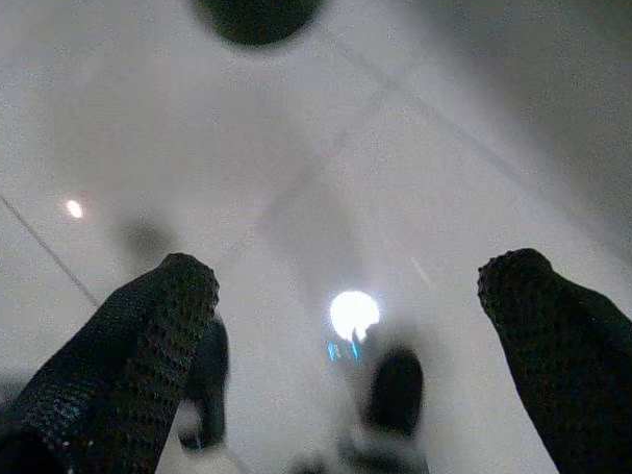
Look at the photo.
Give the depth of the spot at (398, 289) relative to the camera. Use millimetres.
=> 579 millimetres
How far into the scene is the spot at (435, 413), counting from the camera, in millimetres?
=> 538 millimetres
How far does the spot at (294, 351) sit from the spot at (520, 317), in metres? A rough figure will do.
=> 0.52 metres
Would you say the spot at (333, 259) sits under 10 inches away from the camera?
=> no
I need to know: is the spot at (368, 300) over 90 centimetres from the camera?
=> no
